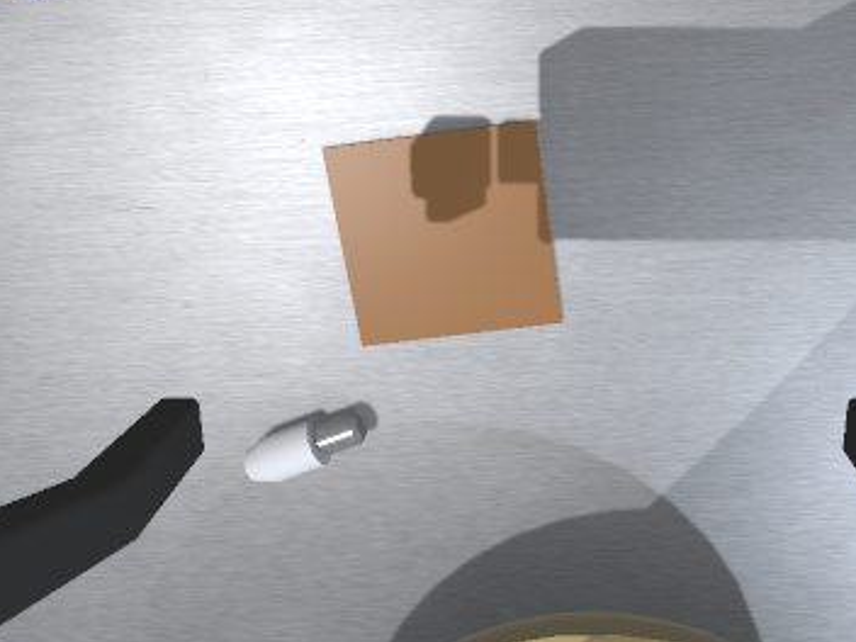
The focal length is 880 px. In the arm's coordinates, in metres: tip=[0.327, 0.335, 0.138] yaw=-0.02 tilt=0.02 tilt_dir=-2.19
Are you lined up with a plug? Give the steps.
Plug: pixel (302, 448)
Where the gripper would land: (533, 249)
Gap right in the picture ≈ -0.067 m
Gap up in the picture ≈ -0.057 m
Picture right, in the arm's axes = (cos(yaw), sin(yaw)) = (cos(-0.02), sin(-0.02)) = (1.000, -0.020)
Picture up, in the arm's axes = (-sin(yaw), cos(yaw)) = (0.020, 1.000)
Move = gap right · picture right + gap up · picture up = -0.067 · (1.000, -0.020) + (-0.057) · (0.020, 1.000) = (-0.068, -0.056) m
Target = tip + move = (0.327, 0.335) + (-0.068, -0.056) = (0.259, 0.279) m
Length of the move = √((-0.068)² + (-0.056)²) = 0.088 m
Lined up (within 0.02 m)? 0.088 ≥ 0.02, so no
